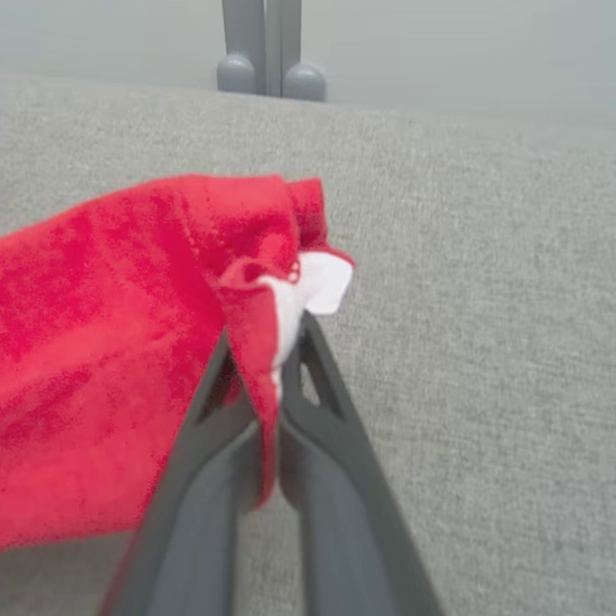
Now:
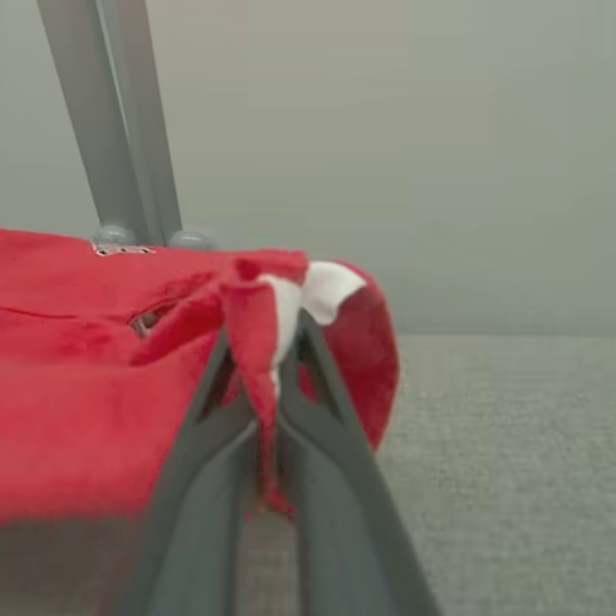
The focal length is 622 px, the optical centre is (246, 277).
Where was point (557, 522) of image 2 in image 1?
out of view
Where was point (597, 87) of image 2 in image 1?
out of view
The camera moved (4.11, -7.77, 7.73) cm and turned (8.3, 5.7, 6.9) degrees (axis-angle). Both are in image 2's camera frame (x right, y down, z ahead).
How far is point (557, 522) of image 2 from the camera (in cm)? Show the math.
In image 1: out of view, so can't triangulate
Estimated depth ≈ 17.4 cm
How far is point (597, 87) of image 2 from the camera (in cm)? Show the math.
In image 1: out of view, so can't triangulate
Estimated depth ≈ 41.5 cm
